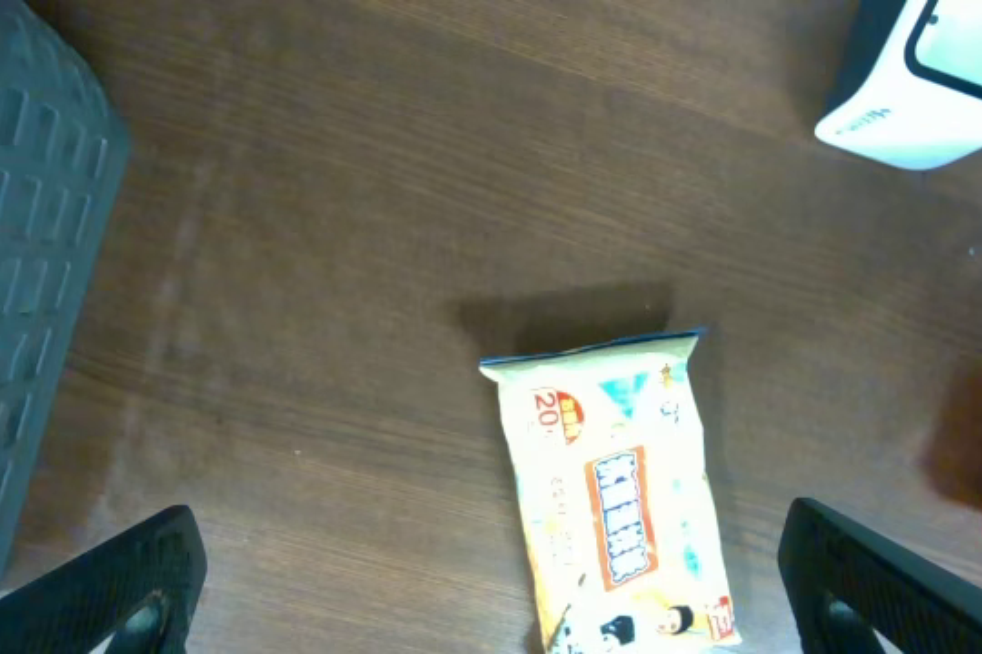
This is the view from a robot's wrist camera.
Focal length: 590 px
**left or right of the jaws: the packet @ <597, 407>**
It's right for the packet @ <597, 407>.

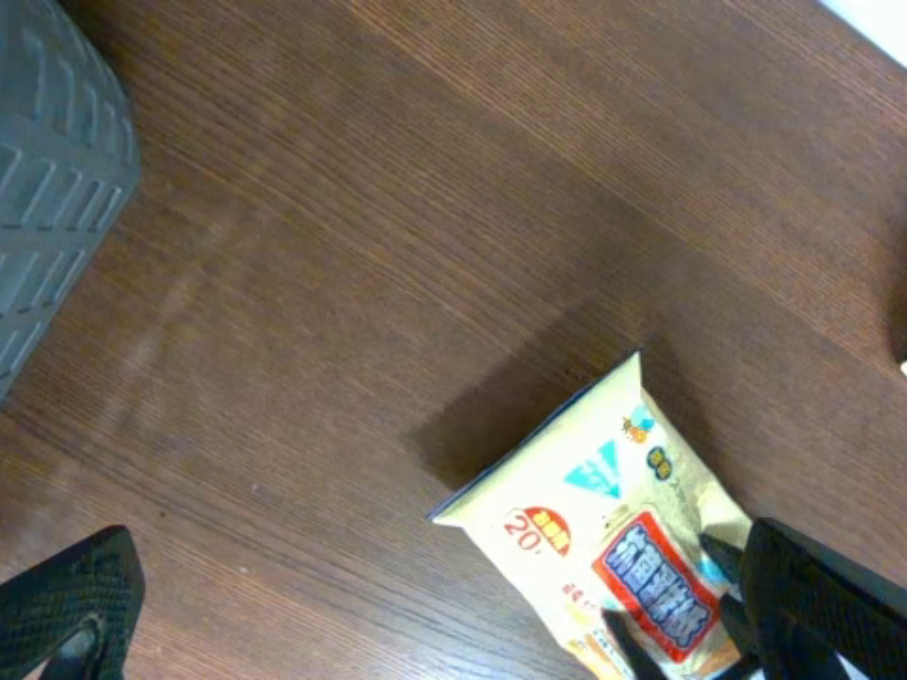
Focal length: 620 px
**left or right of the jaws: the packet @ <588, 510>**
It's right for the packet @ <588, 510>.

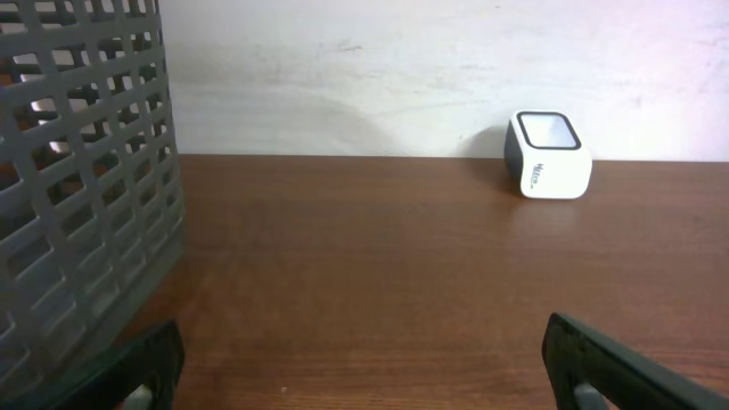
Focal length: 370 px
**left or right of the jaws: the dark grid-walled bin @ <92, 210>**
It's left for the dark grid-walled bin @ <92, 210>.

